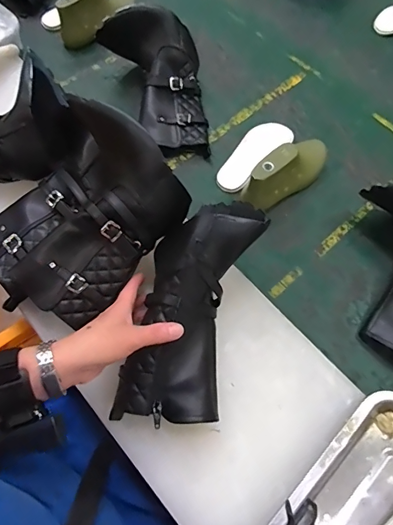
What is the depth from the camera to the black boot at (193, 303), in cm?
43.5
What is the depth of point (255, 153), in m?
0.651
